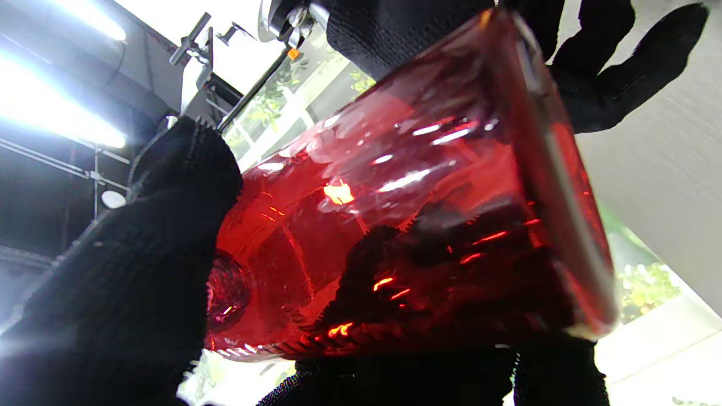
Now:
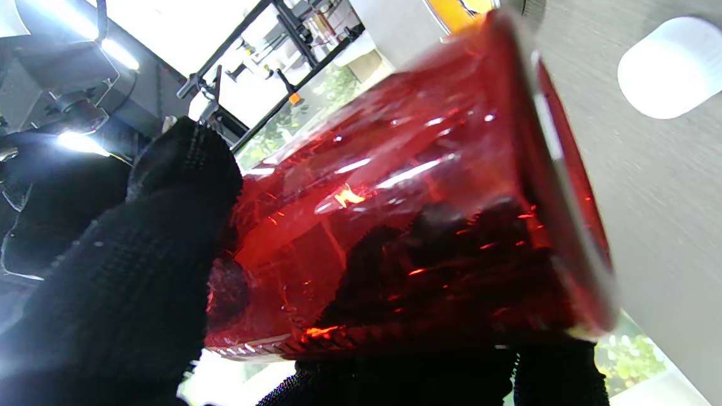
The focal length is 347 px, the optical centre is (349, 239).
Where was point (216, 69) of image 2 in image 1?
[208, 31]
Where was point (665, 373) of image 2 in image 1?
[680, 297]
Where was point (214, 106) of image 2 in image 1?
[207, 73]
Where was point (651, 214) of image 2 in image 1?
[679, 119]
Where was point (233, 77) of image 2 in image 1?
[225, 40]
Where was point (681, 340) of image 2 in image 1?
[699, 259]
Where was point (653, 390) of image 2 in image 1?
[668, 314]
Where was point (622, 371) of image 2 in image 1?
[638, 299]
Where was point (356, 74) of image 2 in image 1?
hidden
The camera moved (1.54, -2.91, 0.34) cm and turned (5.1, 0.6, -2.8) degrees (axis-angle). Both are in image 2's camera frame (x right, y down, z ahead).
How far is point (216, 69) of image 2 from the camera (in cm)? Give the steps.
Match in image 1: (208, 31)
Lens distortion: small
Without the rotation = (208, 31) rotated by (-5.1, -0.6, 2.8) degrees = (220, 64)
Shift in y = 64 - 69 = -5 px, too small to triangulate
Estimated depth ≈ 173.6 cm
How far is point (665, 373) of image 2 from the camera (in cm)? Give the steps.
Match in image 1: (680, 297)
Lens distortion: small
Without the rotation = (680, 297) rotated by (-5.1, -0.6, 2.8) degrees = (676, 345)
Shift in y = 345 - 373 = -28 px
Pixels from centre = 345 - 239 = 106 px
Depth = (focal length · move down - pixels from centre · move ahead) / shift = (347 · (-2.91) - 106 · 0.34) / (-28) = (-1009.77 - 36.04) / (-28) = -1045.81 / (-28) = 37.4 cm
